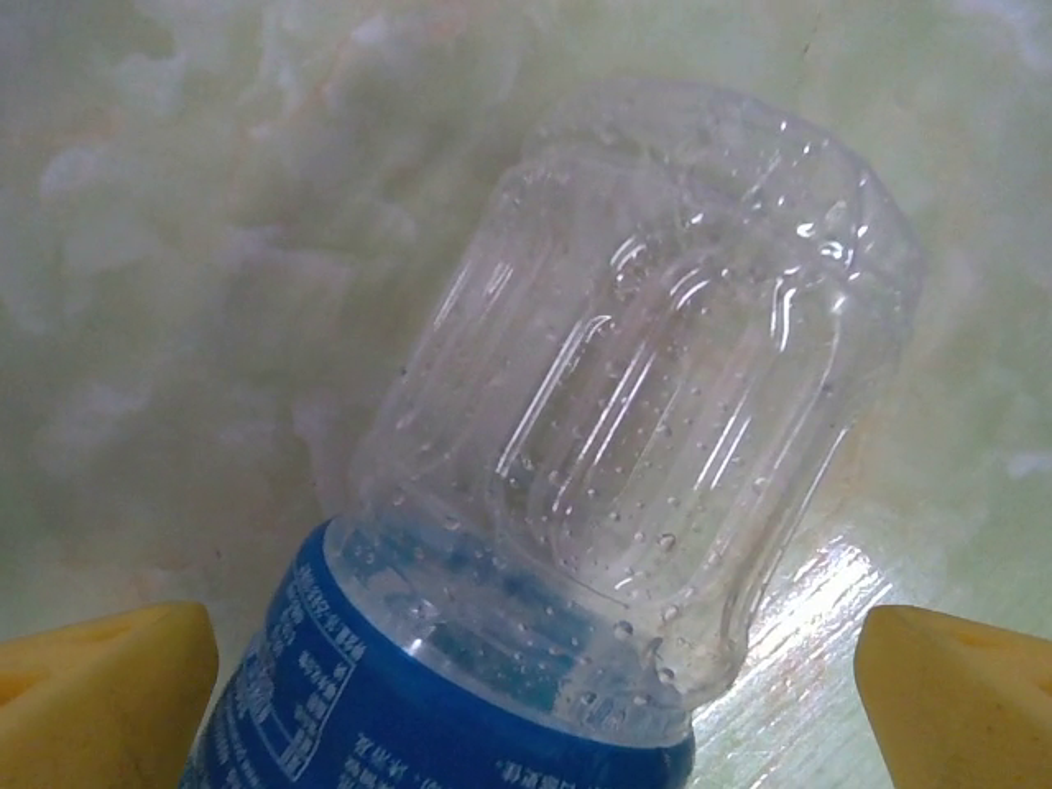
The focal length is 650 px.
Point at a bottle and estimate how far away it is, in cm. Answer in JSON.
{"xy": [666, 327], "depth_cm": 13.1}
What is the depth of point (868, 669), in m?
0.09
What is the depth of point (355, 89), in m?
0.12
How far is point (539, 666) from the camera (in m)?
0.07
